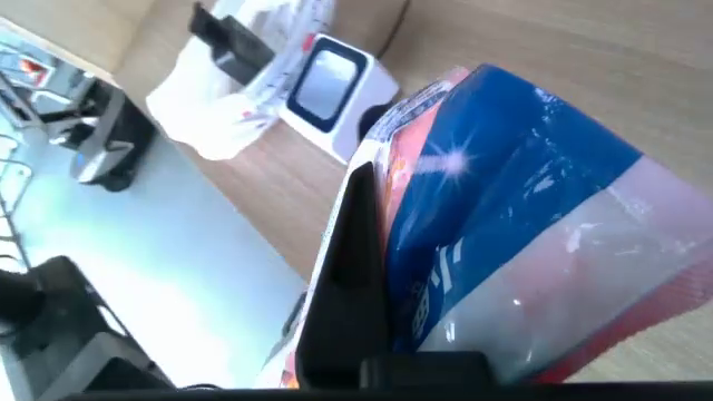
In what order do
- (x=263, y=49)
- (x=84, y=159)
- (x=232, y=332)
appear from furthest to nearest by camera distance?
(x=84, y=159), (x=232, y=332), (x=263, y=49)

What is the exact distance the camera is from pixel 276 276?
4.461 feet

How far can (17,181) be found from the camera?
2.52 m

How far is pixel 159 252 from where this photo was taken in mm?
1683

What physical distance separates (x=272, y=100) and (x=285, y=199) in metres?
0.13

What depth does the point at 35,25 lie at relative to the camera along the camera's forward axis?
66.4cm

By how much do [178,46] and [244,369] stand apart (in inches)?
43.57

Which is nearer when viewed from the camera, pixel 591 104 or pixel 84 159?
pixel 591 104

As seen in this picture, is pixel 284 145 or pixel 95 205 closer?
pixel 284 145

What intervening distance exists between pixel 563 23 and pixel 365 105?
219 millimetres

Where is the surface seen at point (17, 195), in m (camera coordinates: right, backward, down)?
(-2.336, -2.499, -0.023)

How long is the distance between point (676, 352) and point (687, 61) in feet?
0.80

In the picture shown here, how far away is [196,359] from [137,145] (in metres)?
1.11

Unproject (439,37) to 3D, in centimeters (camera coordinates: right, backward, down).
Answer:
(10.0, -43.3, -19.3)

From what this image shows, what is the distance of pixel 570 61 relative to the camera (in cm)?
35.9

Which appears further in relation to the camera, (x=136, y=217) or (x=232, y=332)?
(x=136, y=217)

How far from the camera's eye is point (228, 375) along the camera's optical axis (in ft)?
4.36

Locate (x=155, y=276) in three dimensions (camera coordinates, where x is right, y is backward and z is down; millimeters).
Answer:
(-909, -1649, 355)

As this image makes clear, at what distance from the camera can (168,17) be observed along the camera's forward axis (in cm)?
71.4

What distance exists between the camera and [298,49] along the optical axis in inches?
18.33

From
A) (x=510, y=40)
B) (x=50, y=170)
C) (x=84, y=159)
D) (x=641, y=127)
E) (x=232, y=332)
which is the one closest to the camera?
(x=641, y=127)

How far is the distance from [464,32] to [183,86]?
40.2 centimetres

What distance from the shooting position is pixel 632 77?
0.33m
